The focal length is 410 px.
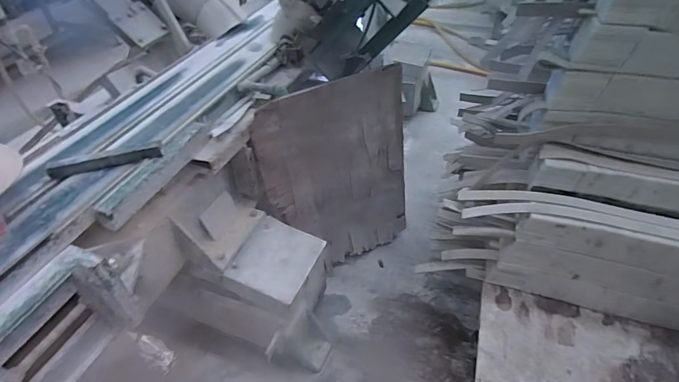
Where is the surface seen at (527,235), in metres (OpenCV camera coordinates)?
(0.502, 0.119, 1.098)

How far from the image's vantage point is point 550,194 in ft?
3.642

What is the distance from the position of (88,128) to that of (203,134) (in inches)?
13.91

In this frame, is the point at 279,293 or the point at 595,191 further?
the point at 279,293

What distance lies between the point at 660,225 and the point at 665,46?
427 millimetres

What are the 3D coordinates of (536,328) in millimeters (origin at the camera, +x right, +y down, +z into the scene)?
(566, 395, 1180)

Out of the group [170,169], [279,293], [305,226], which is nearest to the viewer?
[170,169]

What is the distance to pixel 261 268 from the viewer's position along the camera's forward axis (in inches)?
49.01

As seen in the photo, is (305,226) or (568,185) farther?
(305,226)

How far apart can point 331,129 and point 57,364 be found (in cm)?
96.5

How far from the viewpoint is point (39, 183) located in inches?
39.29

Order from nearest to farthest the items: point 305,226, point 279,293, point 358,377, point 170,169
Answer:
point 170,169
point 279,293
point 358,377
point 305,226

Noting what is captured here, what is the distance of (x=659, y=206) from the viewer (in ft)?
3.353

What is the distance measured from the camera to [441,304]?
5.069 ft

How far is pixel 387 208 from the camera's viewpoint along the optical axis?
165.1 cm

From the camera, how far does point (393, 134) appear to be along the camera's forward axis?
58.40 inches

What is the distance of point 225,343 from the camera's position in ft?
4.704

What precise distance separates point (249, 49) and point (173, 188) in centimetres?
65.5

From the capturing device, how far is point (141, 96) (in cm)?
131.1

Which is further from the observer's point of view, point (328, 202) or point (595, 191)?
point (328, 202)

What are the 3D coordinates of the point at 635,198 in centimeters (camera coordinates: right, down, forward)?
(73.7, 1.9, 102.6)

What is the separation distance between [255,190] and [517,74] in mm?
873

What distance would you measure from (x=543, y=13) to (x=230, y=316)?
125.1 cm
